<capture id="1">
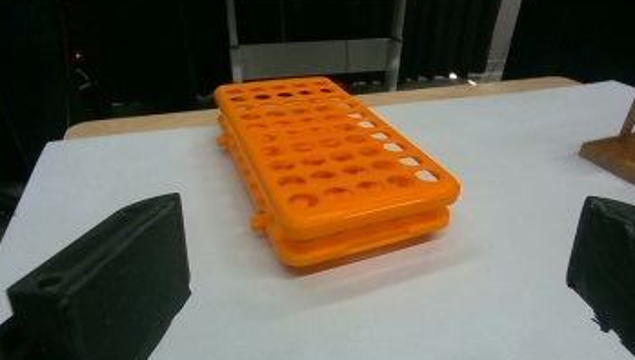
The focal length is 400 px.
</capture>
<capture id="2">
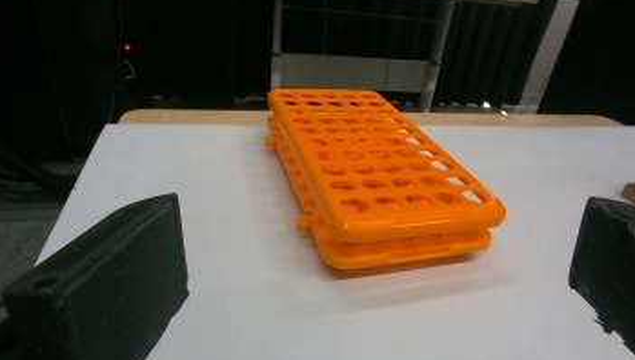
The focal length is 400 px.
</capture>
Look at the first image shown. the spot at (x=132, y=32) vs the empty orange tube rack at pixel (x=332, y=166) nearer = The empty orange tube rack at pixel (x=332, y=166).
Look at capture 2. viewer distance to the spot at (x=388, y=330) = 222 millimetres.
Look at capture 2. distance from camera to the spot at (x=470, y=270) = 273 millimetres.
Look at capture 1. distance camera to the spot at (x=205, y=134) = 427 millimetres.
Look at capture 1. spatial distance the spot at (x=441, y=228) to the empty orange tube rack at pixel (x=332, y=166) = 88 millimetres.
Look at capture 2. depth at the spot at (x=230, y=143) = 414 millimetres.
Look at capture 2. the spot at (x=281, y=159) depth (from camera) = 363 millimetres.
